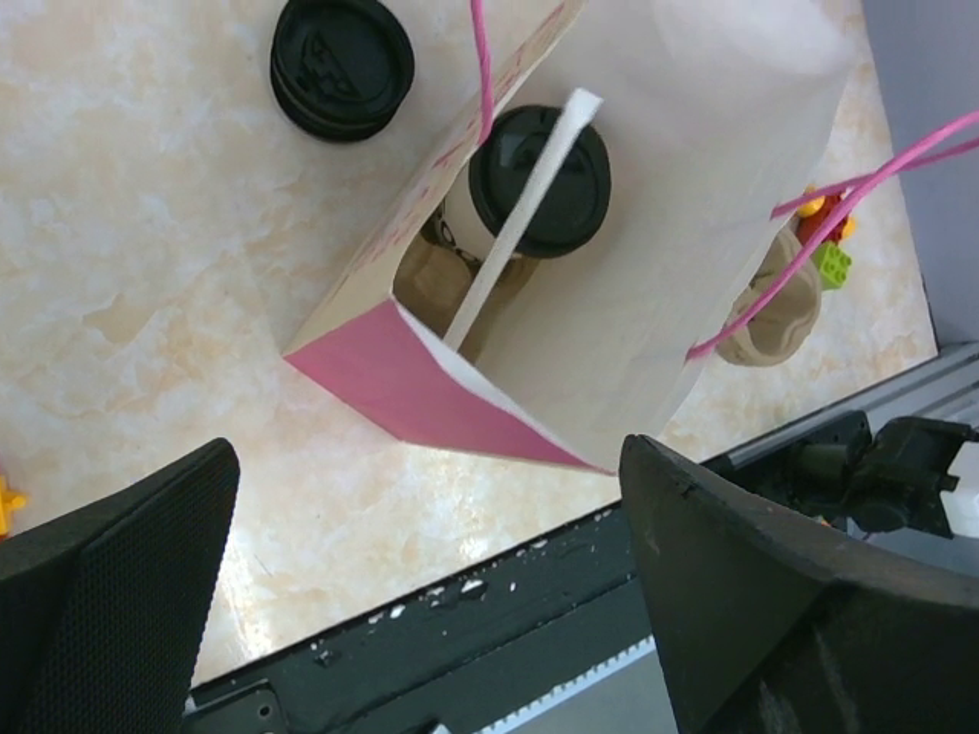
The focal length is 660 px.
Question: Is the paper bag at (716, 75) leftwards compared to the claw? (yes/no)
Answer: no

Question: Camera distance of the paper bag (cm)?
Answer: I'd say 31.6 centimeters.

